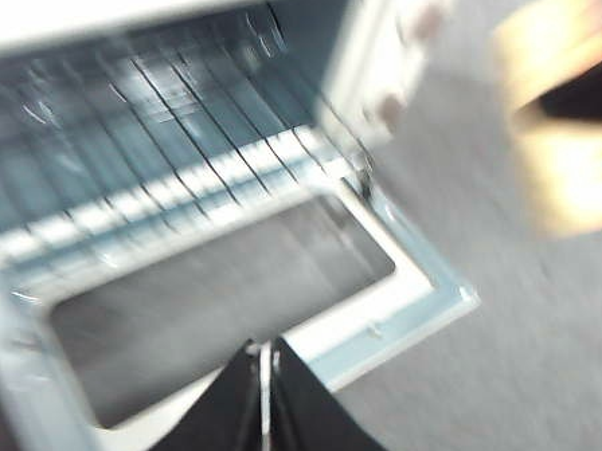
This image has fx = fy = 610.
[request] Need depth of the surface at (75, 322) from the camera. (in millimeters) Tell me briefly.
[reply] About 384 millimetres from the camera.
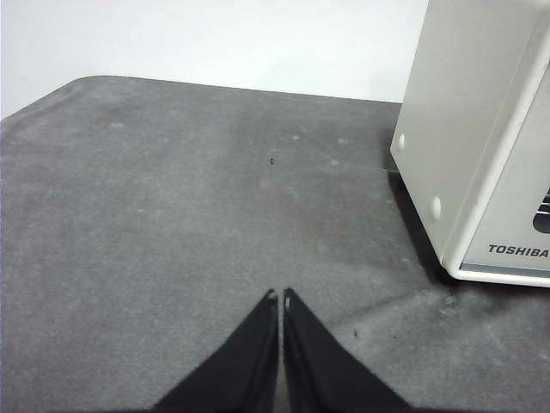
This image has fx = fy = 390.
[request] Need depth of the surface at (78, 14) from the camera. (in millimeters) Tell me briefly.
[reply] About 621 millimetres from the camera.
